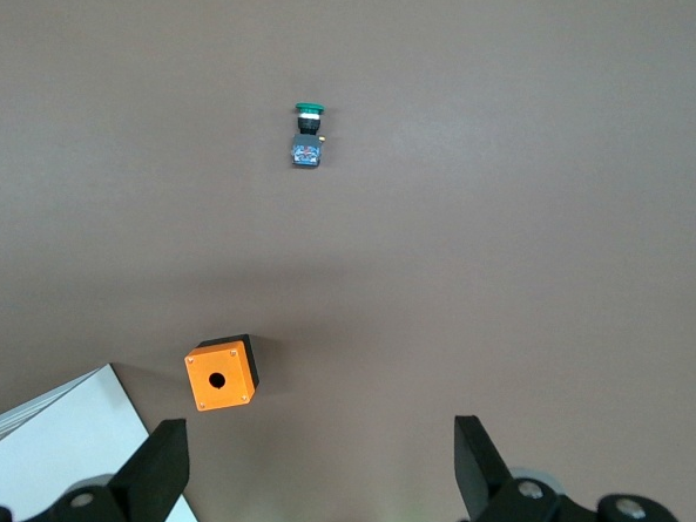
Question: Camera-to-table at x=319, y=453 range (cm)? Number only.
Answer: 68.4

Question: What distance separates the point at x=531, y=205 from the camera (cm)? Number only.
Answer: 61.4

Question: Check if the point at x=633, y=33 is closer to camera than the point at x=236, y=481.
Answer: yes

Question: What depth would a depth sensor at the camera report for the point at x=38, y=486 (cm)? Number only.
Answer: 47.0

Question: What's the z-distance of the point at x=554, y=28 from the camera (cm)? Number only.
Answer: 57.6

Question: Determine the distance from the table at x=319, y=453 to the point at x=554, y=28. I need it in cm. Number only.
Answer: 67.4

Question: Please estimate how far the point at x=531, y=207 lies from the point at x=38, y=486. I need it in cm. Number only.
Answer: 66.4

